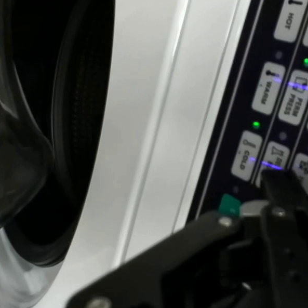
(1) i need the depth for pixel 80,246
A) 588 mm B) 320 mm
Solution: B
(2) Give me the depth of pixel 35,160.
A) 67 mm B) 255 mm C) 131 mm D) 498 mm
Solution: D
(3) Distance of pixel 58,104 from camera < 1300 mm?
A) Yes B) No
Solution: A
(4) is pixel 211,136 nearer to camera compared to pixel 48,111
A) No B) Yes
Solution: B
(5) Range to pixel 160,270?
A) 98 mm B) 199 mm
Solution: A
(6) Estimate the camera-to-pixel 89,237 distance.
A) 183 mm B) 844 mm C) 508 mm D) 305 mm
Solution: D
